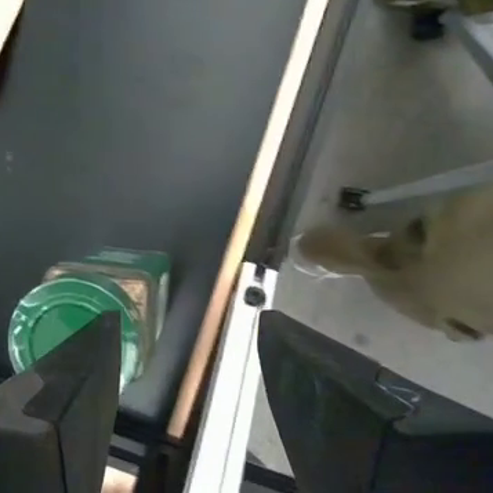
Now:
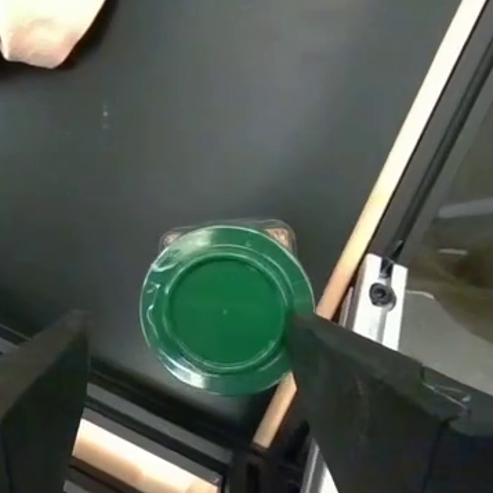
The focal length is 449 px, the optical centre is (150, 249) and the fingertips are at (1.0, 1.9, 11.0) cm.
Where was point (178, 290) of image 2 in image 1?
[38, 322]
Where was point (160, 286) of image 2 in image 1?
[26, 318]
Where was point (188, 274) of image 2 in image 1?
[46, 312]
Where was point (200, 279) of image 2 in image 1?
[54, 315]
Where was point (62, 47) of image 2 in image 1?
out of view
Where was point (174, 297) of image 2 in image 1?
[35, 327]
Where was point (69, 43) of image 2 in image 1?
out of view
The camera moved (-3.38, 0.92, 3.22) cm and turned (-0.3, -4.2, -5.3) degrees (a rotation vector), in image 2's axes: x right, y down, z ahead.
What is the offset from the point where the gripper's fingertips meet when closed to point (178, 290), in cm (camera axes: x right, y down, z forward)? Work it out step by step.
Match in image 1: (38, 322)
Lens distortion: small
Corrected for the turn = (38, 322) rotated by (0.3, 4.2, 5.3) degrees = (66, 309)
Disparity in x = 66 - 178 = -112 px
Pixels from centre = 66 - 150 = -84 px
Depth = (focal length * move right - pixels from centre * move ahead) / disparity = (449 * (-3.38) - (-84) * 3.22) / (-112) = (-1517.62 - (-270.48)) / (-112) = -1247.14 / (-112) = 11.1 cm
Right of the camera = (x - centre x) * depth / focal length = (178 - 150) * 11.1 / 449 = 0.7 cm
Down from the camera = (y - centre y) * depth / focal length = (290 - 249) * 11.1 / 449 = 1.0 cm
From the fingertips = (right, down, depth) - fingertips = (0.7, 1.0, 11.1) - (1.0, 1.9, 11.0) = (-0.3, -0.9, 0.1) cm
Between the fingers? maybe
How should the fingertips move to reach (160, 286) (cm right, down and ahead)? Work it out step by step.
Match in image 1: (26, 318)
Lens distortion: small
Corrected for the turn = (26, 318) rotated by (0.3, 4.2, 5.3) degrees = (55, 304)
Disparity in x = 55 - 160 = -105 px
Pixels from centre = 55 - 150 = -95 px
Depth = (focal length * move right - pixels from centre * move ahead) / disparity = (449 * (-3.38) - (-95) * 3.22) / (-105) = (-1517.62 - (-305.9)) / (-105) = -1211.72 / (-105) = 11.5 cm
Right of the camera = (x - centre x) * depth / focal length = (160 - 150) * 11.5 / 449 = 0.3 cm
Down from the camera = (y - centre y) * depth / focal length = (286 - 249) * 11.5 / 449 = 0.9 cm
From the fingertips = (right, down, depth) - fingertips = (0.3, 0.9, 11.5) - (1.0, 1.9, 11.0) = (-0.7, -1.0, 0.5) cm
Between the fingers? maybe
